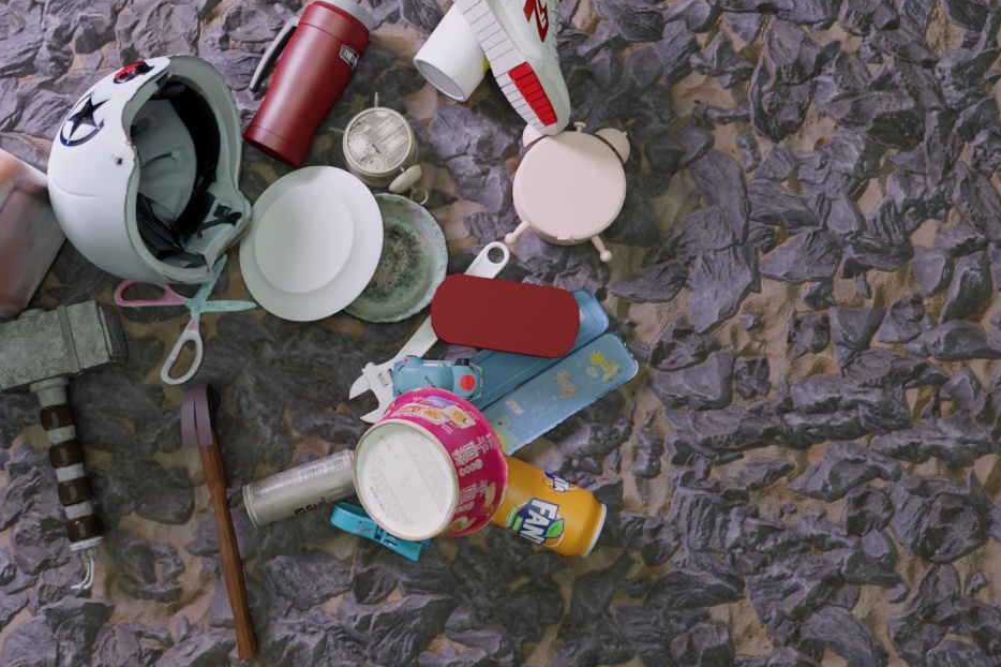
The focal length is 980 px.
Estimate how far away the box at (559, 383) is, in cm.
118.8
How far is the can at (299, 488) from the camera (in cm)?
115.5
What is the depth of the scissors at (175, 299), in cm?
118.7
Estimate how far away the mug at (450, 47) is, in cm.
118.1
